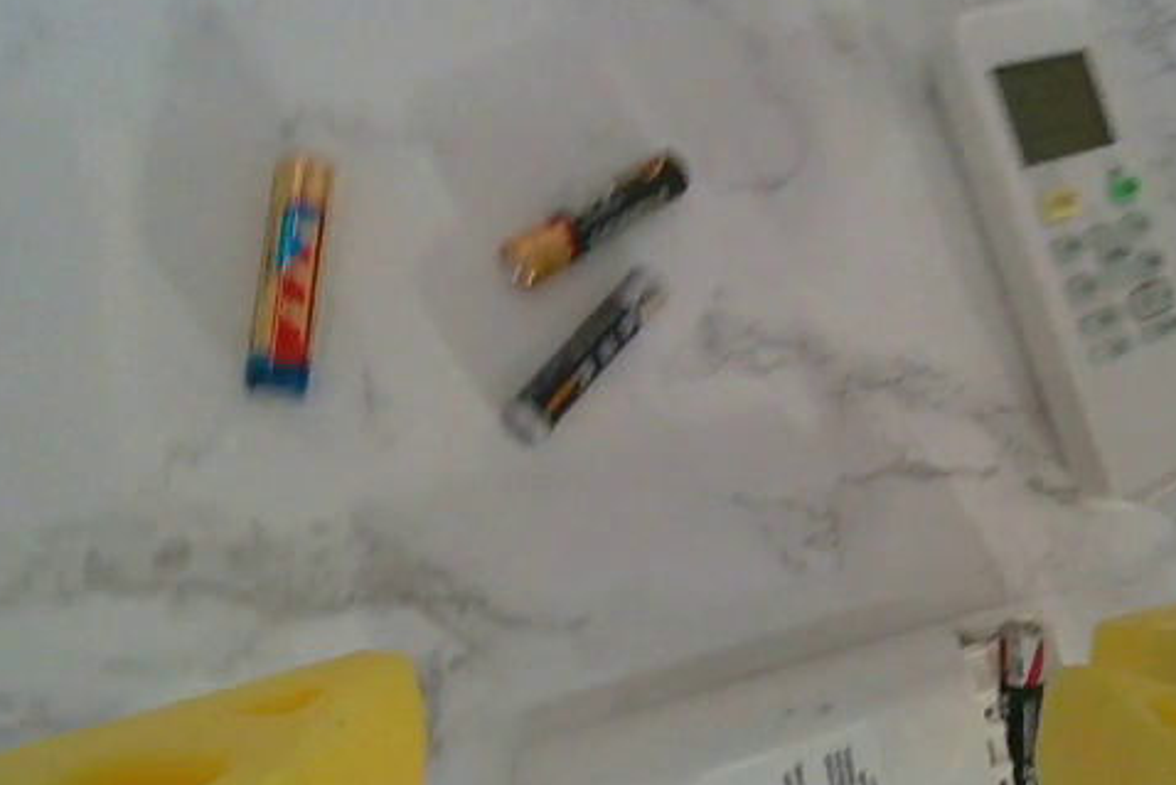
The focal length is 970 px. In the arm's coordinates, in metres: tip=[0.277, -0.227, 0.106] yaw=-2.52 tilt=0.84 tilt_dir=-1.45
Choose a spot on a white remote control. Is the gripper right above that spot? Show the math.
White remote control: pixel (1081, 230)
Spot straight below the gripper: (491, 655)
Offset right in the picture ~ 0.138 m
Offset up in the picture ~ 0.105 m
Picture right, in the arm's axes = (cos(yaw), sin(yaw)) = (cos(-2.52), sin(-2.52)) = (-0.813, -0.582)
Picture up, in the arm's axes = (-sin(yaw), cos(yaw)) = (0.582, -0.813)
Move = offset right * picture right + offset up * picture up = 0.138 * (-0.813, -0.582) + 0.105 * (0.582, -0.813) = (-0.051, -0.166) m
Target = tip + move = (0.277, -0.227) + (-0.051, -0.166) = (0.226, -0.393) m
Length of the move = sqrt((-0.051)**2 + (-0.166)**2) = 0.174 m
Lined up (within 0.02 m)? 0.174 >= 0.02, so no
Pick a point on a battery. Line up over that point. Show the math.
Battery: pixel (557, 242)
Spot straight below the gripper: (491, 655)
Offset right in the picture ~ 0.005 m
Offset up in the picture ~ 0.079 m
Picture right, in the arm's axes = (cos(yaw), sin(yaw)) = (cos(-2.52), sin(-2.52)) = (-0.813, -0.582)
Picture up, in the arm's axes = (-sin(yaw), cos(yaw)) = (0.582, -0.813)
Move = offset right * picture right + offset up * picture up = 0.005 * (-0.813, -0.582) + 0.079 * (0.582, -0.813) = (0.042, -0.067) m
Target = tip + move = (0.277, -0.227) + (0.042, -0.067) = (0.319, -0.294) m
Length of the move = sqrt(0.042**2 + (-0.067)**2) = 0.079 m
Lined up already (within 0.02 m)? 0.079 >= 0.02, so no
